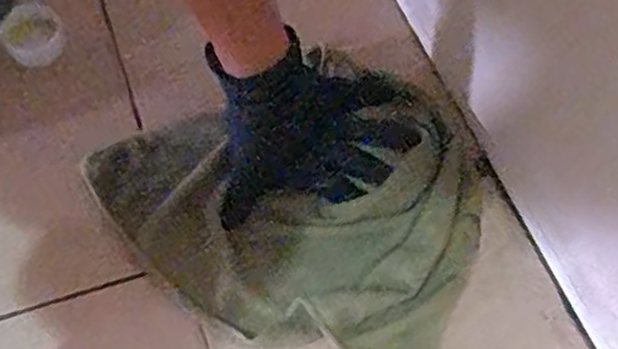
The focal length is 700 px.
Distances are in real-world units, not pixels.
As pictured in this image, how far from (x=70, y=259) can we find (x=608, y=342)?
1.291 feet

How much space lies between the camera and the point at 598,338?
0.502 m

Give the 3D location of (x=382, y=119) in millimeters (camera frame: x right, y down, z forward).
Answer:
(59, -44, 567)

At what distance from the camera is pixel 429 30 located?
599 millimetres

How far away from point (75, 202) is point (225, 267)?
12.9cm

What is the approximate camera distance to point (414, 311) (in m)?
0.514

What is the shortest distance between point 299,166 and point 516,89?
0.171 meters

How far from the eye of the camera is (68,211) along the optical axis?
53.4 centimetres

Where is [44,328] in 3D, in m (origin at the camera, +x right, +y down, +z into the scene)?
(-0.189, 0.111, 0.501)

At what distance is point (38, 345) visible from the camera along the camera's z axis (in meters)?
0.496

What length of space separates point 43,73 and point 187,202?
0.563 feet

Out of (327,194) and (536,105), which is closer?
(536,105)

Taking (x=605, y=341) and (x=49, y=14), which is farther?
(x=49, y=14)

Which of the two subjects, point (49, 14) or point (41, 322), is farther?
point (49, 14)

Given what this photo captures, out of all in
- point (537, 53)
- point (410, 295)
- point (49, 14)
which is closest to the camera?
point (537, 53)

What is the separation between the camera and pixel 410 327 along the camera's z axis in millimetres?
509

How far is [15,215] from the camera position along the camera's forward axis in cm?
53.6

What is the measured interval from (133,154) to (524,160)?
30.3 cm

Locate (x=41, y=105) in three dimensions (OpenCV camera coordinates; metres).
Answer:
(-0.219, -0.057, 0.574)

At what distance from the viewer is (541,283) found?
530 millimetres

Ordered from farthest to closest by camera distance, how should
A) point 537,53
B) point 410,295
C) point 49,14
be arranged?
point 49,14, point 410,295, point 537,53

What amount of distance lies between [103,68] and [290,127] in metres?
0.175

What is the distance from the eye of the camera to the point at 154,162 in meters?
0.557
